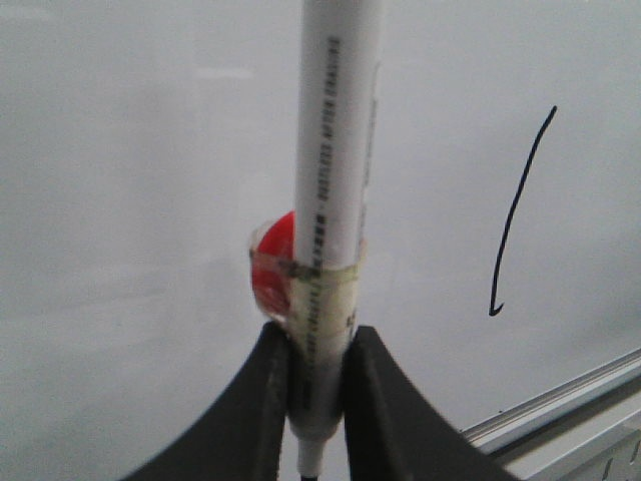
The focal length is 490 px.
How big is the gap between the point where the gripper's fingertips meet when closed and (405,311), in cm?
10.3

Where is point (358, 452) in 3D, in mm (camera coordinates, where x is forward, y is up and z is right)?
(92, -43, 7)

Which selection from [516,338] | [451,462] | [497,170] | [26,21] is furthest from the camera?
[516,338]

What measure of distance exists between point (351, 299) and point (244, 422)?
0.121ft

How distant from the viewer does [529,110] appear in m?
0.219

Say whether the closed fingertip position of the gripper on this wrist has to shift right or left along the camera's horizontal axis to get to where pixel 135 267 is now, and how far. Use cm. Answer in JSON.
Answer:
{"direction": "left", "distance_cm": 5.5}

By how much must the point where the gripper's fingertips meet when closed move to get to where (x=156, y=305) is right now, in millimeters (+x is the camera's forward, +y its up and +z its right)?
(37, 7, -50)

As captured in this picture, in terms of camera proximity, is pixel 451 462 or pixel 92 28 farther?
pixel 92 28

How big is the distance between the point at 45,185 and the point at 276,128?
0.068m

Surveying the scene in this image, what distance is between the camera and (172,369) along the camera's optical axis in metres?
0.162

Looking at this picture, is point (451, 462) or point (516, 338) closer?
point (451, 462)

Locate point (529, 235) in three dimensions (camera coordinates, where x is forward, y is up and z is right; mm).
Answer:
(243, -8, 102)

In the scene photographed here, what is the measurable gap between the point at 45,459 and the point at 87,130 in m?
0.099

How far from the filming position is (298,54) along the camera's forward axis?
0.156 meters

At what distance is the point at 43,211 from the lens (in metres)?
0.131

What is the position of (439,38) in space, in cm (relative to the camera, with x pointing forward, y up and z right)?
(18.3, 6.7, 4.4)

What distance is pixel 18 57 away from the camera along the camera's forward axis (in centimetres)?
11.9

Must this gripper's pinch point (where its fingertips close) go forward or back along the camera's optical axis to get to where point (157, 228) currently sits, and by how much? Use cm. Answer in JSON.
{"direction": "forward", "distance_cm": 3.1}

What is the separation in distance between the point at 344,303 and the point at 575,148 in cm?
19.3

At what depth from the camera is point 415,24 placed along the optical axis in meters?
0.176

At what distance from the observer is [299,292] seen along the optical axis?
3.99 inches

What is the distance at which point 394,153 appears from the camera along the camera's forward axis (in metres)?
0.186

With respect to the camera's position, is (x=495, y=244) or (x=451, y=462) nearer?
(x=451, y=462)

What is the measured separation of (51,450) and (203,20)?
134 mm

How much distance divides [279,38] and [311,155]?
0.250ft

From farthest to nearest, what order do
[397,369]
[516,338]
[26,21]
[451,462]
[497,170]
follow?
1. [516,338]
2. [497,170]
3. [26,21]
4. [397,369]
5. [451,462]

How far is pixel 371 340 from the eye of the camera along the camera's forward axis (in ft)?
0.338
